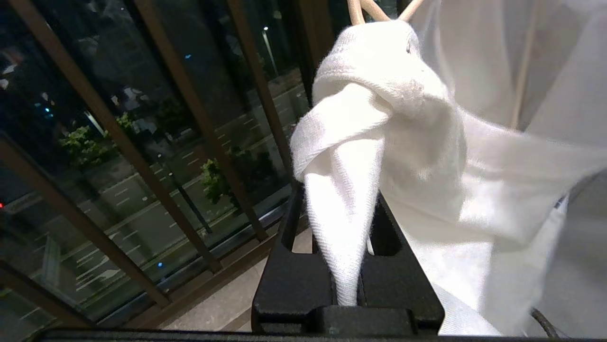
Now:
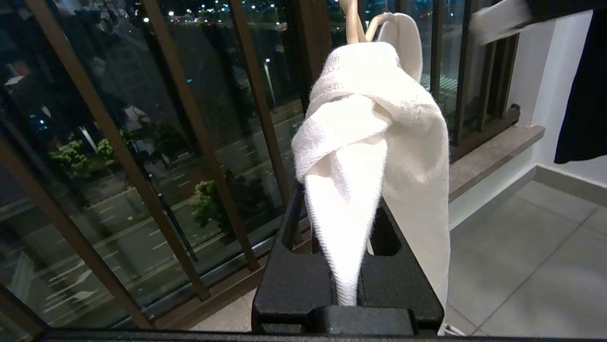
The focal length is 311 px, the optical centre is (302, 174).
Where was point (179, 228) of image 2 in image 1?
[191, 206]
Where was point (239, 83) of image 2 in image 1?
[236, 54]
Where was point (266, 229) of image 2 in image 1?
[273, 199]
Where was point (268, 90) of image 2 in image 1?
[268, 59]
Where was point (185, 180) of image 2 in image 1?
[194, 158]
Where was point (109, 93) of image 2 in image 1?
[107, 75]
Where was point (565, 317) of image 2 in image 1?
[580, 270]
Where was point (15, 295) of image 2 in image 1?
[45, 277]
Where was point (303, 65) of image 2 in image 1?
[301, 31]
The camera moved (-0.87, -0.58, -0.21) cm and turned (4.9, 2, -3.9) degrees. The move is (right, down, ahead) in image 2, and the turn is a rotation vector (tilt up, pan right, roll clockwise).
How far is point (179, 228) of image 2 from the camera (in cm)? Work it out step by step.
Match in image 1: (191, 206)
Lens distortion: small
Without the rotation = (191, 206) rotated by (-4.9, -2, 3.9) degrees = (174, 226)
Disparity in x = 174 - 179 = -5 px, too small to triangulate
Depth by eye: about 64.6 cm
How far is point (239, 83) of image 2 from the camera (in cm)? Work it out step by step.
Match in image 1: (236, 54)
Lens distortion: small
Without the rotation = (236, 54) rotated by (-4.9, -2, 3.9) degrees = (234, 78)
Disparity in x = 234 - 239 = -5 px, too small to triangulate
Depth by eye: about 59.9 cm
